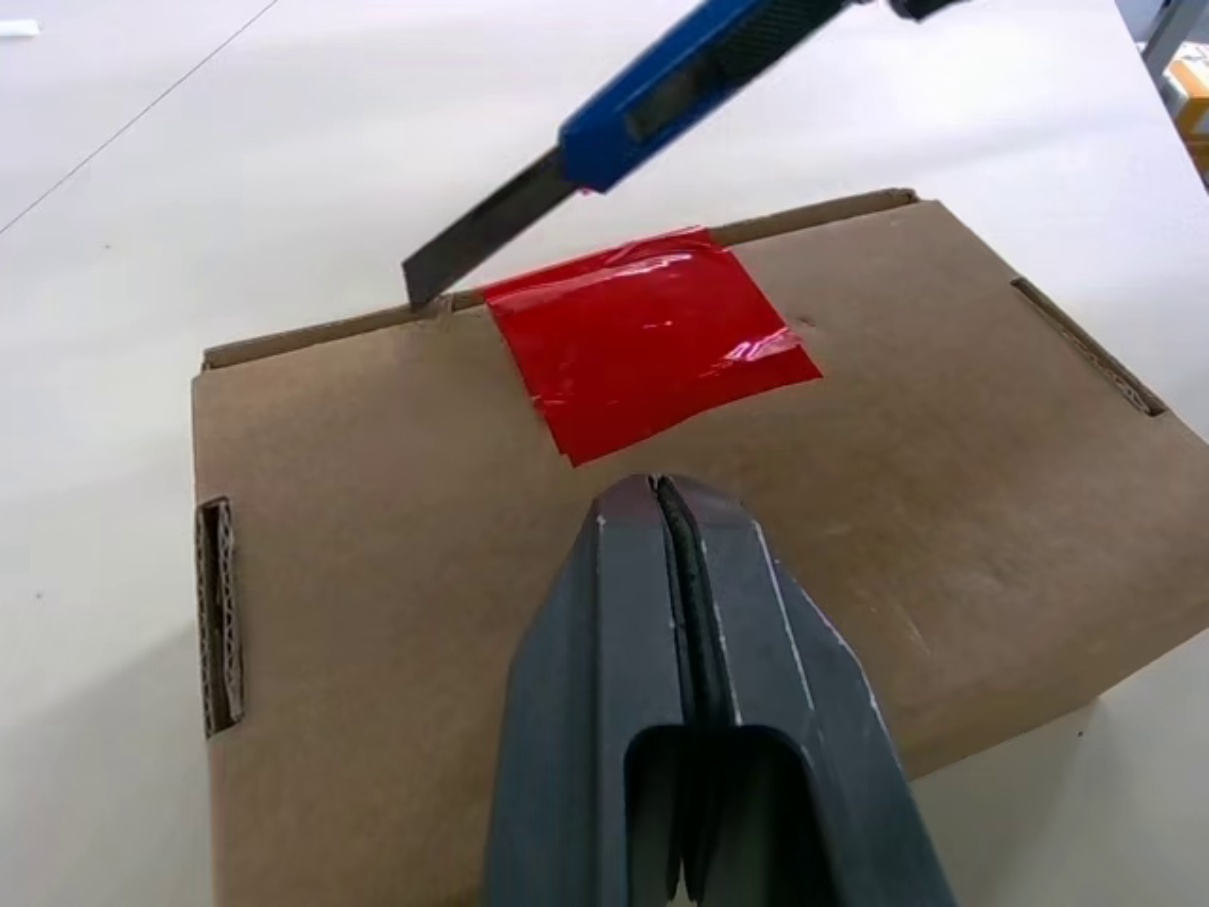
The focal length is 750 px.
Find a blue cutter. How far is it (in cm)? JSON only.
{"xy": [654, 104], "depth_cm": 11.1}
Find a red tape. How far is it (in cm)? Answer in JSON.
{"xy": [643, 341], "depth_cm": 13.3}
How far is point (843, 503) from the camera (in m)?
0.110
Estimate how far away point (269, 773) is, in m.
0.088
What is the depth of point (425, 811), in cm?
8.4
